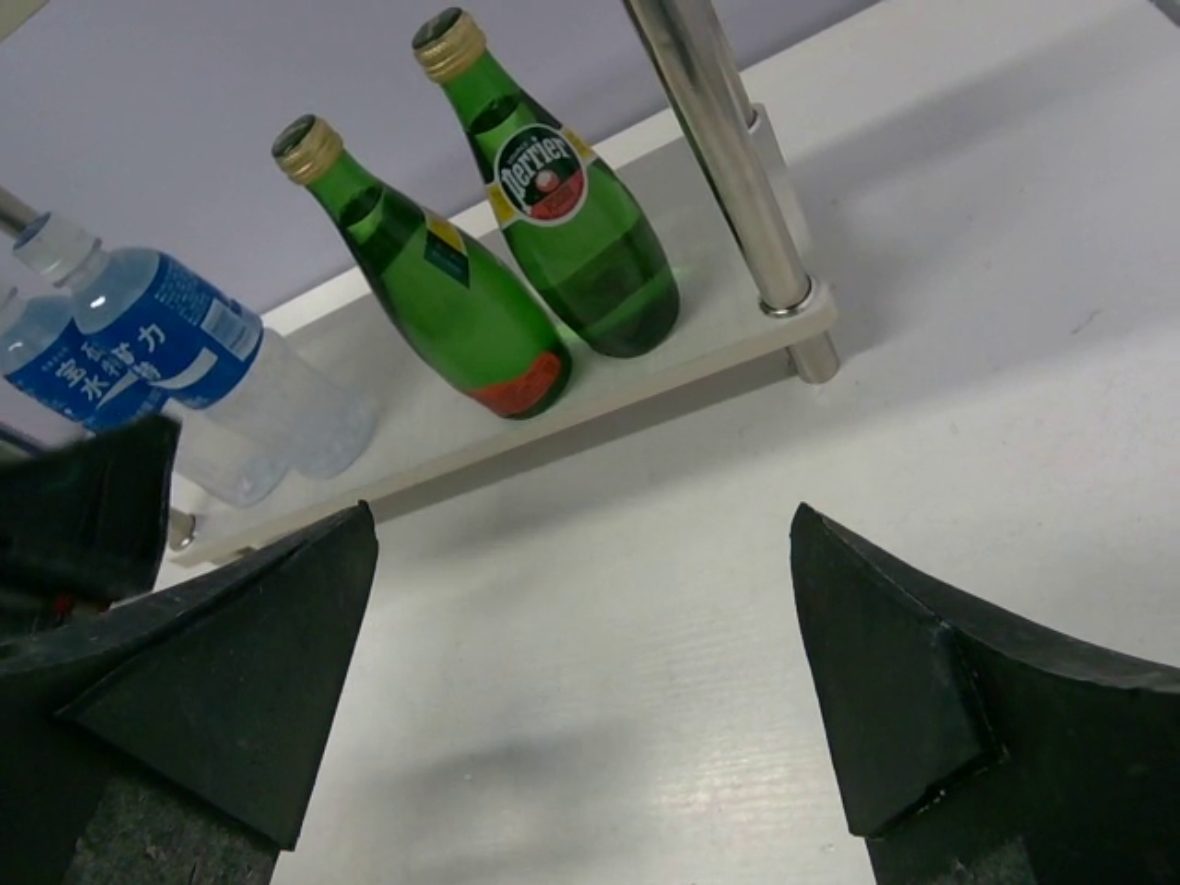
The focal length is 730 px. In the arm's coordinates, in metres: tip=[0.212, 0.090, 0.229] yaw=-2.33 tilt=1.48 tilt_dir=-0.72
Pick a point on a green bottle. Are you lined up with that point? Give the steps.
Green bottle: pixel (465, 312)
Spot straight below the gripper: (843, 738)
Error right in the image ~ -0.116 m
Error up in the image ~ 0.181 m
Image right, in the arm's axes = (cos(yaw), sin(yaw)) = (cos(-2.33), sin(-2.33)) = (-0.688, -0.725)
Image up, in the arm's axes = (-sin(yaw), cos(yaw)) = (0.725, -0.688)
Move = error right * image right + error up * image up = -0.116 * (-0.688, -0.725) + 0.181 * (0.725, -0.688) = (0.211, -0.040) m
Goal = tip + move = (0.212, 0.090) + (0.211, -0.040) = (0.423, 0.050) m
Length of the move = sqrt(0.211**2 + (-0.040)**2) = 0.215 m
Lined up (within 0.02 m)? 0.215 >= 0.02, so no
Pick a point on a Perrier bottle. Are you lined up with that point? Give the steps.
Perrier bottle: pixel (583, 244)
Spot straight below the gripper: (843, 738)
Error right in the image ~ -0.051 m
Error up in the image ~ 0.194 m
Image right, in the arm's axes = (cos(yaw), sin(yaw)) = (cos(-2.33), sin(-2.33)) = (-0.688, -0.725)
Image up, in the arm's axes = (-sin(yaw), cos(yaw)) = (0.725, -0.688)
Move = error right * image right + error up * image up = -0.051 * (-0.688, -0.725) + 0.194 * (0.725, -0.688) = (0.176, -0.096) m
Goal = tip + move = (0.212, 0.090) + (0.176, -0.096) = (0.388, -0.006) m
Length of the move = sqrt(0.176**2 + (-0.096)**2) = 0.200 m
Lined up (within 0.02 m)? 0.200 >= 0.02, so no
